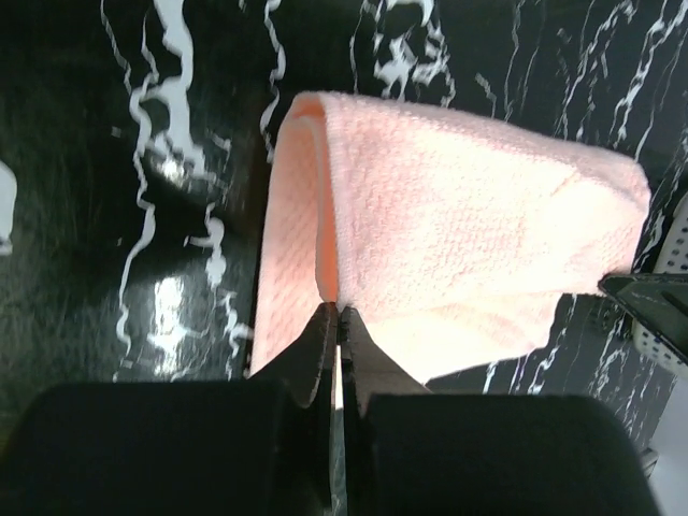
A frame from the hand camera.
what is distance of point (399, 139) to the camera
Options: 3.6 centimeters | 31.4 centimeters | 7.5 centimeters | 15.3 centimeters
15.3 centimeters
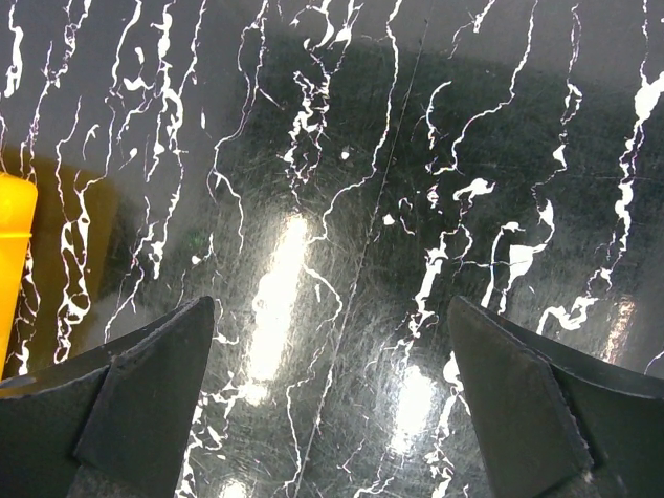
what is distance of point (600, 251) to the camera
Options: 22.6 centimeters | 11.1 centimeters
22.6 centimeters
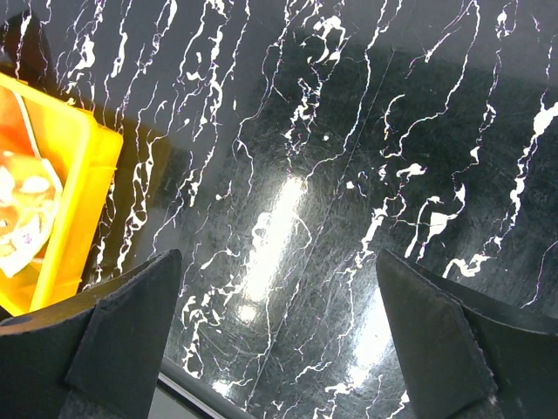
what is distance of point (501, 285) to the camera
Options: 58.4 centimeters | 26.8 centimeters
26.8 centimeters
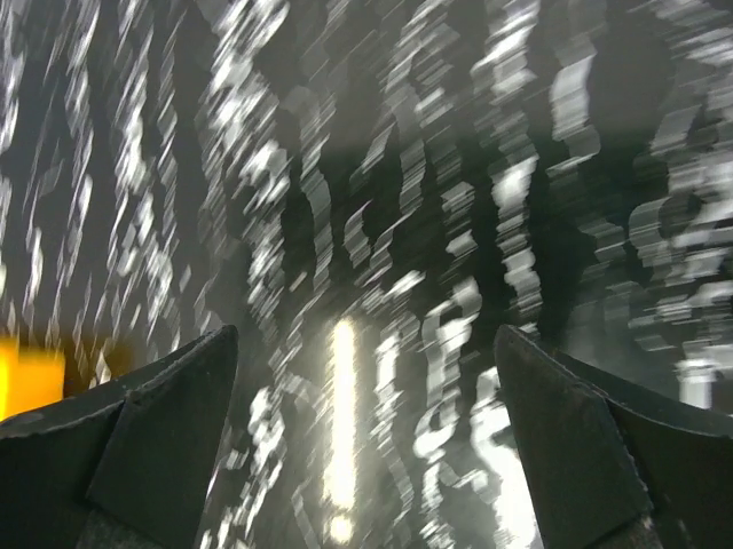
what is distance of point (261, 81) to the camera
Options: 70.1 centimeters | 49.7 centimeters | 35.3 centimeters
35.3 centimeters
